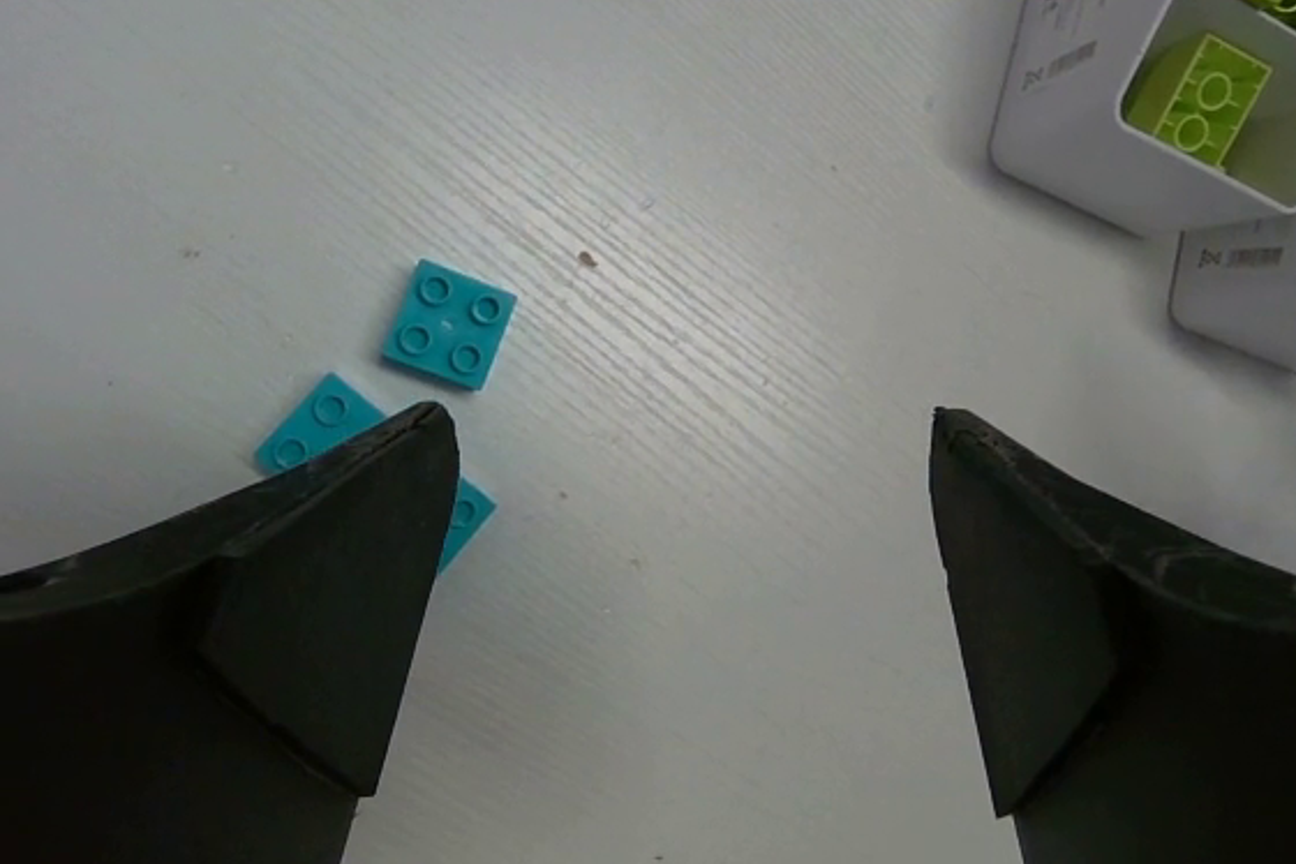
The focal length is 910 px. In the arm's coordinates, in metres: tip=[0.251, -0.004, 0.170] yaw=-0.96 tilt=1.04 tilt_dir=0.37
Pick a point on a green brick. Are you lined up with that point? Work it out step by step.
Green brick: pixel (1193, 98)
Going straight down, the gripper lands at: (522, 426)
Gap right in the picture ≈ 0.222 m
Gap up in the picture ≈ 0.118 m
Picture right, in the arm's axes = (cos(yaw), sin(yaw)) = (cos(-0.96), sin(-0.96)) = (0.574, -0.819)
Picture up, in the arm's axes = (-sin(yaw), cos(yaw)) = (0.819, 0.574)
Move = gap right × picture right + gap up × picture up = 0.222 × (0.574, -0.819) + 0.118 × (0.819, 0.574) = (0.224, -0.114) m
New position = tip + move = (0.251, -0.004) + (0.224, -0.114) = (0.475, -0.118) m
Distance to move = √(0.224² + (-0.114)²) = 0.251 m
Lined up (within 0.02 m)? 0.251 ≥ 0.02, so no
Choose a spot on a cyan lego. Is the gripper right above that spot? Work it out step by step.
Cyan lego: pixel (449, 326)
Going straight down, the gripper lands at: (522, 426)
Gap right in the picture ≈ -0.027 m
Gap up in the picture ≈ 0.030 m
Picture right, in the arm's axes = (cos(yaw), sin(yaw)) = (cos(-0.96), sin(-0.96)) = (0.574, -0.819)
Picture up, in the arm's axes = (-sin(yaw), cos(yaw)) = (0.819, 0.574)
Move = gap right × picture right + gap up × picture up = -0.027 × (0.574, -0.819) + 0.030 × (0.819, 0.574) = (0.009, 0.039) m
New position = tip + move = (0.251, -0.004) + (0.009, 0.039) = (0.260, 0.035) m
Distance to move = √(0.009² + 0.039²) = 0.040 m
Lined up (within 0.02 m)? 0.040 ≥ 0.02, so no
